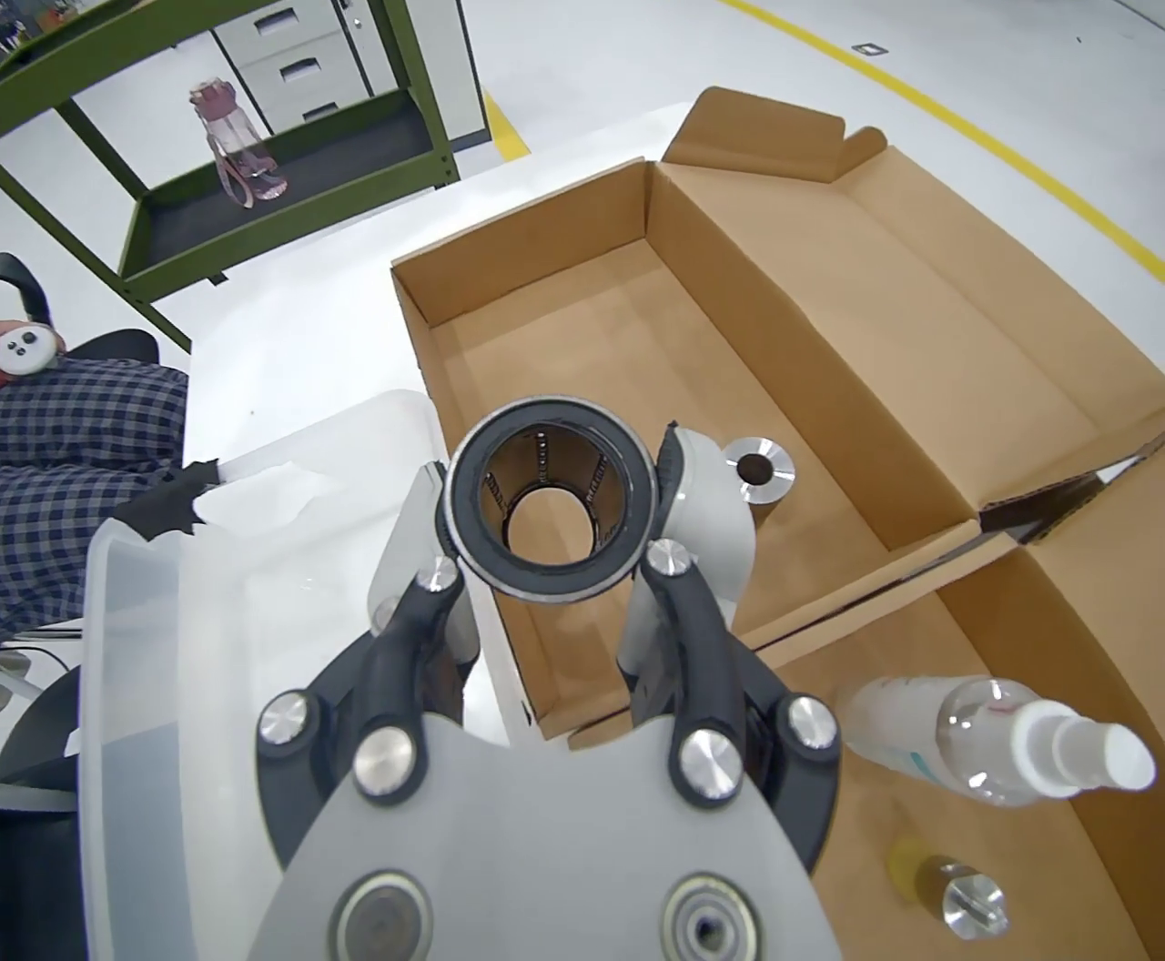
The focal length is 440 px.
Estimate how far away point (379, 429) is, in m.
0.233
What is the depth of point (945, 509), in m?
0.193
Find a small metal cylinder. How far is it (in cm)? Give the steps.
Pixel: (762, 465)
Edge pixels: (749, 437), (777, 503)
Size in the image = √((777 − 749)² + (503 − 437)²) = 72 px
True size ≈ 3.7 cm
Distance = focal length × true size / size in the image = 440 × 3.7 / 72 = 22.6 cm
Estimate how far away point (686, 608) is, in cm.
7.9
